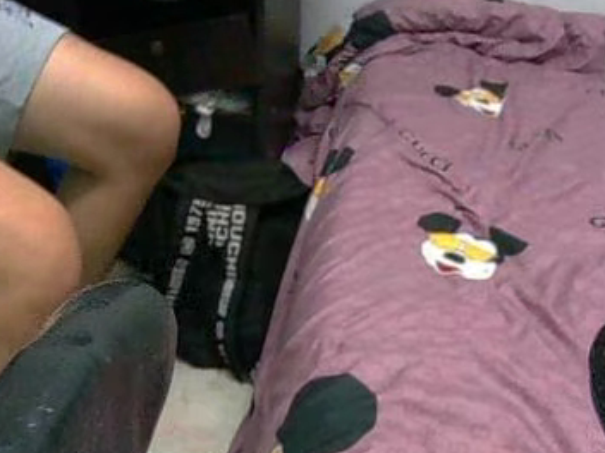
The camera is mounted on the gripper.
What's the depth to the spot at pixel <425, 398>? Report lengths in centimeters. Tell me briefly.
The spot at pixel <425, 398> lies at roughly 56.6 cm from the camera.
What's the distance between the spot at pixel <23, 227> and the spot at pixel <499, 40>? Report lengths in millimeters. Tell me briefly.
Straight-line distance, the spot at pixel <23, 227> to the spot at pixel <499, 40>: 970 mm.
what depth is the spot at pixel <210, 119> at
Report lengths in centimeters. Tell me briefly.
The spot at pixel <210, 119> sits 116.4 cm from the camera.
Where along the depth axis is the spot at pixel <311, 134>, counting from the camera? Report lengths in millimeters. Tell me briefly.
In this image, the depth of the spot at pixel <311, 134> is roughly 1370 mm.
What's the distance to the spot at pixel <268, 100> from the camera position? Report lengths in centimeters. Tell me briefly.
The camera sees the spot at pixel <268, 100> at a depth of 116.5 cm.
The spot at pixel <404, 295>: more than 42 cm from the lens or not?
yes
